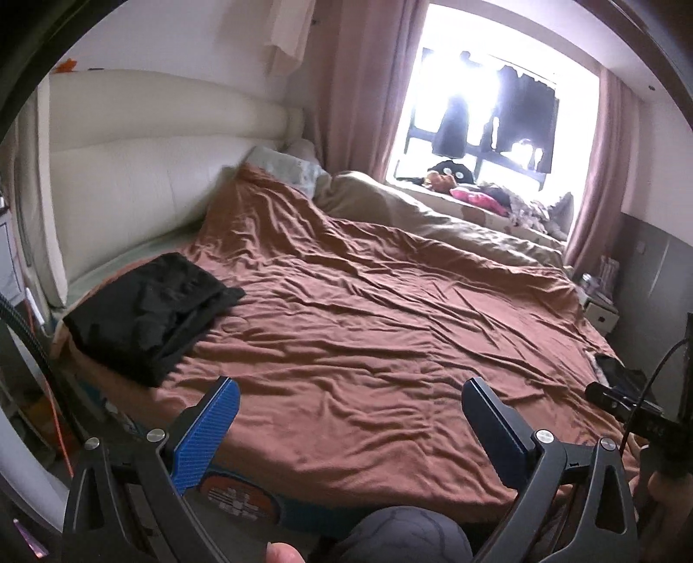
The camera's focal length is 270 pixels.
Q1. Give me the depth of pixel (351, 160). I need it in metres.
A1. 1.597 meters

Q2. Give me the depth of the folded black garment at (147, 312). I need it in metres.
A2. 0.373 meters

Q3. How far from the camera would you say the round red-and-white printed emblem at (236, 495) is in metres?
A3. 0.325 meters

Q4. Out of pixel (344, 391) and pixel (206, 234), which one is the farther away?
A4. pixel (206, 234)

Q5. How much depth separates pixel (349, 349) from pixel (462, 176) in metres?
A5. 1.452 meters

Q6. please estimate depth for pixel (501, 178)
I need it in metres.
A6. 1.902 meters

